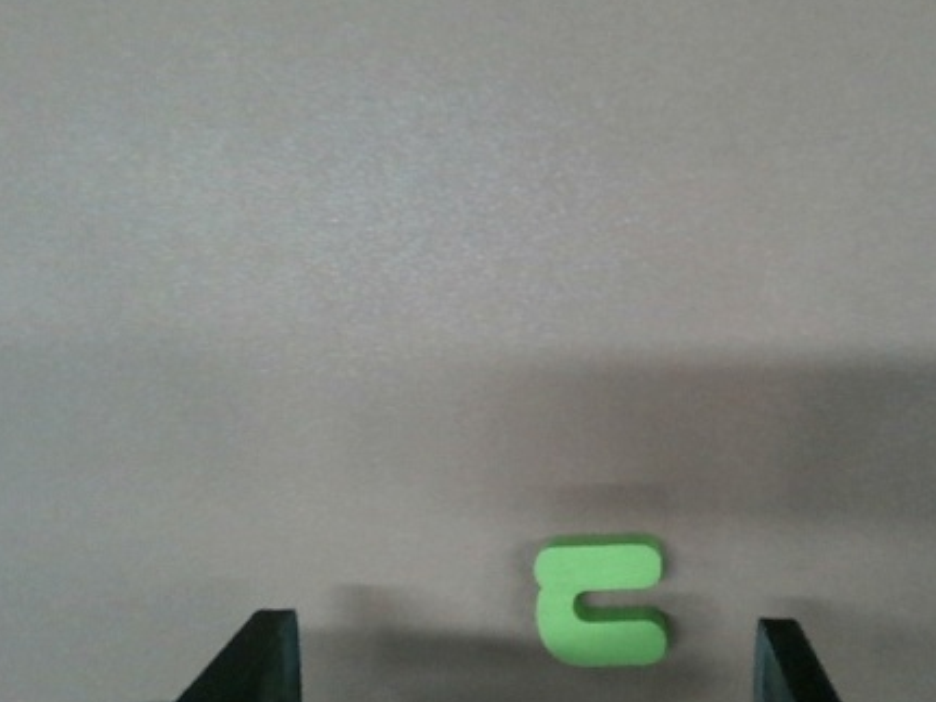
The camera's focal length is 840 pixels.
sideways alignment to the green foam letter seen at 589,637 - right by 0.5 inches
